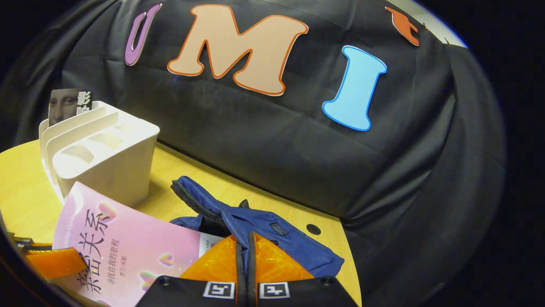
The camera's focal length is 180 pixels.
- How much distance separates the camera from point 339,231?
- Depth: 0.552m.
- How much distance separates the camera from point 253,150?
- Depth: 0.551m.
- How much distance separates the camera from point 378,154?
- Depth: 0.476m.
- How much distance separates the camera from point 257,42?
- Depth: 0.393m.
